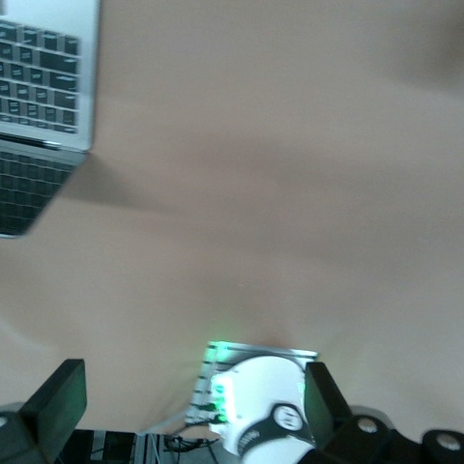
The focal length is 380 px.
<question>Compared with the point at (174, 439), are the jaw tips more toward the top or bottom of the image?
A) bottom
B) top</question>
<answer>B)</answer>
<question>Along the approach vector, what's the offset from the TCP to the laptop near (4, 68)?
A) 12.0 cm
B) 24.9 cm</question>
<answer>B)</answer>
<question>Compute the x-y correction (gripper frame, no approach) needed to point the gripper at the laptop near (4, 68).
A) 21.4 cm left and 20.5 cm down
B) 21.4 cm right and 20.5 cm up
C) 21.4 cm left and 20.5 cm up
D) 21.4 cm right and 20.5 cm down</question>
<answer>C)</answer>
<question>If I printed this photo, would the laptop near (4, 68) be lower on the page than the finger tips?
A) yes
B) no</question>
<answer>B)</answer>
